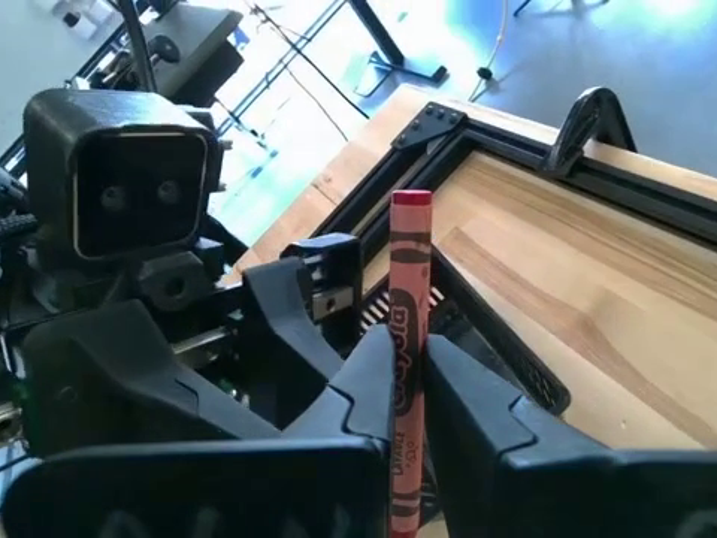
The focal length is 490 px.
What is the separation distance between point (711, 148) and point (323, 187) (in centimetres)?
120.5

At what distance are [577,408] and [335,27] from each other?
3248mm

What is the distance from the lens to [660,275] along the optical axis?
0.930 feet

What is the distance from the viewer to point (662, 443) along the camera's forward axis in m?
0.240

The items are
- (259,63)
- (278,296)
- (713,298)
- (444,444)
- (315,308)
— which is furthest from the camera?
(259,63)

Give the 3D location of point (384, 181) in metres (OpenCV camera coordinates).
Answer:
(0.026, -0.086, 0.479)

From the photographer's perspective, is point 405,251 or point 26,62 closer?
point 405,251

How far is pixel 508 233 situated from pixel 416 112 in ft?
0.755

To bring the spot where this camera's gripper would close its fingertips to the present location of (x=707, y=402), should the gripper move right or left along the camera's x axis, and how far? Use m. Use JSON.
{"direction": "right", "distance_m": 0.162}

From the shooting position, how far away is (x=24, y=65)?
216.9 centimetres

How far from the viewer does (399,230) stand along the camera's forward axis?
10.0cm

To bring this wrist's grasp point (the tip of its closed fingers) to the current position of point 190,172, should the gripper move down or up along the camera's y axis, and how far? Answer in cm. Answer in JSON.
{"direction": "up", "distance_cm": 5.1}

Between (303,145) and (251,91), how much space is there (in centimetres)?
81.3

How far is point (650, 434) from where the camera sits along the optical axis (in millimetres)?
245

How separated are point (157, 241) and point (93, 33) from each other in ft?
8.335

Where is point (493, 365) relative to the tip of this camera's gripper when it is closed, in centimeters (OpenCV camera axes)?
(7.5, 4.5, 20.7)

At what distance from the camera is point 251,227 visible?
2.500m

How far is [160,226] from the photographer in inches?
6.58

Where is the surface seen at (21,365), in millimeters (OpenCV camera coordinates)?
(-83, 24, 121)

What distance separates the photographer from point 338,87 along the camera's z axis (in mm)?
2694

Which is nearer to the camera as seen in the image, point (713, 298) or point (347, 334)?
point (347, 334)

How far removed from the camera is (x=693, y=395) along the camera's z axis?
24.2cm

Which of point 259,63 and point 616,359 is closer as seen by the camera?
point 616,359

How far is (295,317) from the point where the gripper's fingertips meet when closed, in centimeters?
6.4

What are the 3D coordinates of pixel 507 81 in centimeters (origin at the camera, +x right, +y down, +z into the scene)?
(60.2, -75.9, 193.8)

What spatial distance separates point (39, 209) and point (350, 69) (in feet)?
9.072

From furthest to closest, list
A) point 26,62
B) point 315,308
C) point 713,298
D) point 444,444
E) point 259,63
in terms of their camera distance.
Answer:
point 259,63
point 26,62
point 713,298
point 315,308
point 444,444
